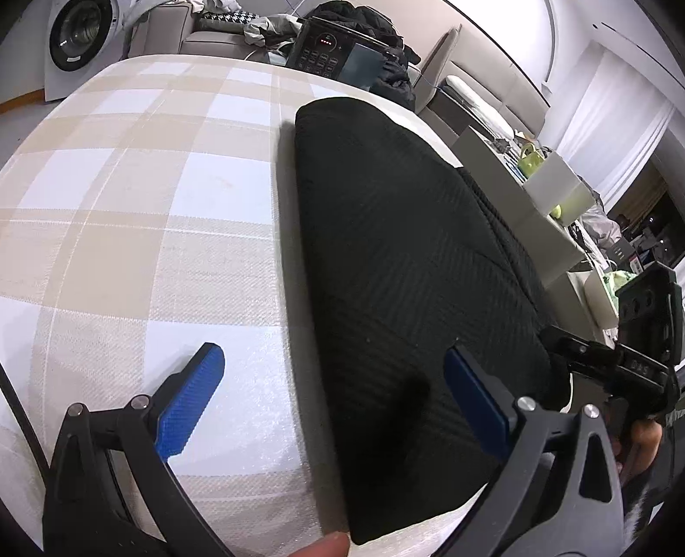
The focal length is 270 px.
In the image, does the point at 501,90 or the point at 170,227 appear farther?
the point at 501,90

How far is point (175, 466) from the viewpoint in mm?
92

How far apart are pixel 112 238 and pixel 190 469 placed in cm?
16.1

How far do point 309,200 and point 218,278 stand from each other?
0.289 ft

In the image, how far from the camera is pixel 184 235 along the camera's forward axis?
0.17 m

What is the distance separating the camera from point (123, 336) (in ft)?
0.38

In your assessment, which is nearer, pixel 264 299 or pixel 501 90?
pixel 264 299

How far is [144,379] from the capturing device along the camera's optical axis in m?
0.11

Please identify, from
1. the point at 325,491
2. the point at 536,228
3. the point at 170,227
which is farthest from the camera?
the point at 536,228

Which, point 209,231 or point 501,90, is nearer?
point 209,231

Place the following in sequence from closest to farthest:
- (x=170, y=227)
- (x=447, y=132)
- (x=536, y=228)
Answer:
(x=170, y=227), (x=536, y=228), (x=447, y=132)

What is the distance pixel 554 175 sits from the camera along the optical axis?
45.5 centimetres

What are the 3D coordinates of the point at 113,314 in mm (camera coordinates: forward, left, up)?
(117, 139, -24)

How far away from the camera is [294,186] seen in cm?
24.2

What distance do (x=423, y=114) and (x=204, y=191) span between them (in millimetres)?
2659

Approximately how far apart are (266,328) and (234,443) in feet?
0.24

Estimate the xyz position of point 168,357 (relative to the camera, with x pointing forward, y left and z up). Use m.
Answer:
(0.123, 0.097, -0.046)

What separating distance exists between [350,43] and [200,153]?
2.402 feet

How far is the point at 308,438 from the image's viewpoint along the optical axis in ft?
0.44

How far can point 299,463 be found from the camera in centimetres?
12.3

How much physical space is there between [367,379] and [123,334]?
0.471 ft

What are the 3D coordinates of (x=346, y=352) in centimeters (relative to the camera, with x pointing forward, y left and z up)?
(13.7, -0.2, -3.9)

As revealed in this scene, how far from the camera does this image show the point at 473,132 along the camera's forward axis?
707mm
